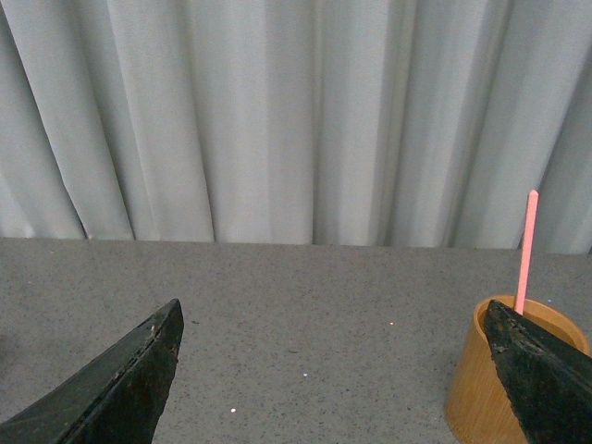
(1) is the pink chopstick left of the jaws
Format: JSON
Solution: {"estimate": false}
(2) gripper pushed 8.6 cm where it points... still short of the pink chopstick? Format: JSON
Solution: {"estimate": true}
